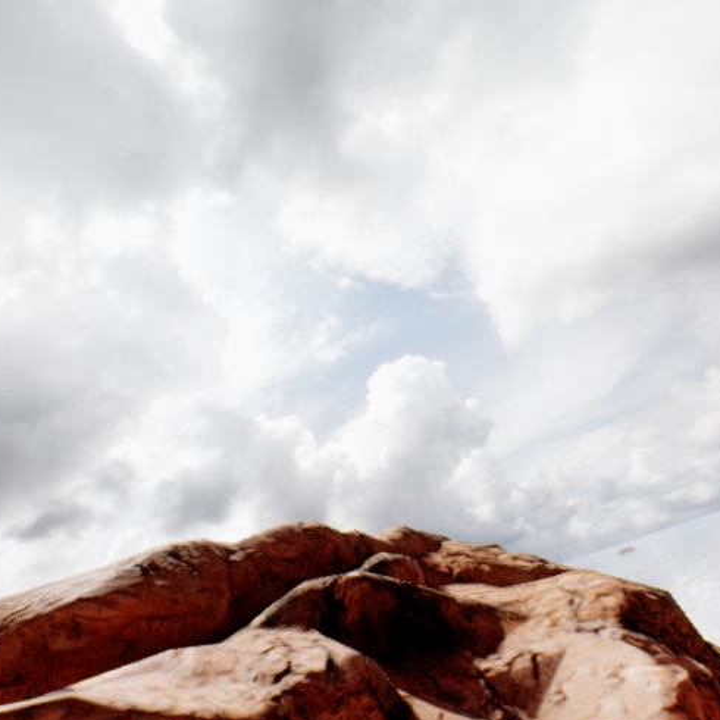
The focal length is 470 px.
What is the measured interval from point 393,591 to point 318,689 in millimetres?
8003

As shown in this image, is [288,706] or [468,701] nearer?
[288,706]

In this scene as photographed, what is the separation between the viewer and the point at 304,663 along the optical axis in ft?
51.4

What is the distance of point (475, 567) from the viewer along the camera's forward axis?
112ft

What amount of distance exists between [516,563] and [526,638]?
18.0 m

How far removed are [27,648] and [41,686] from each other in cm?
166

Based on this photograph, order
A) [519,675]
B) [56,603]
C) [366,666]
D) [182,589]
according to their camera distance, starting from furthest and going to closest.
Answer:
[182,589]
[56,603]
[519,675]
[366,666]

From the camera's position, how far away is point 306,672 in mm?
15126

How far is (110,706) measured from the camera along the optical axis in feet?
36.3

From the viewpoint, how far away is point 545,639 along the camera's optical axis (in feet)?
65.5

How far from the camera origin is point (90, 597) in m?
19.7

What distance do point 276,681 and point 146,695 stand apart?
4144 mm

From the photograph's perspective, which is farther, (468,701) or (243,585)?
(243,585)

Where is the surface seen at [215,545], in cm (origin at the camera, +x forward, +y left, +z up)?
(2624, 824, -1123)

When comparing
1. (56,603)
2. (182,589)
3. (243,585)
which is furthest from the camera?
(243,585)

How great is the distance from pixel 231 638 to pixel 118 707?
8.82m

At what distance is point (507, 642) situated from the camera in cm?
2025

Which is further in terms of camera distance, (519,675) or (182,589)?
(182,589)

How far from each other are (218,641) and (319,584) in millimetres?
4794

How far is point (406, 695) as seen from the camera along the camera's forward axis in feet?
51.7

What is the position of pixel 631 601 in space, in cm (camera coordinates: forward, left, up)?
(2167, -1261, -1180)

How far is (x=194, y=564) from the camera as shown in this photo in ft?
78.3

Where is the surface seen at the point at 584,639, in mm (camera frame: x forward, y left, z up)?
(19265, -9302, -12123)
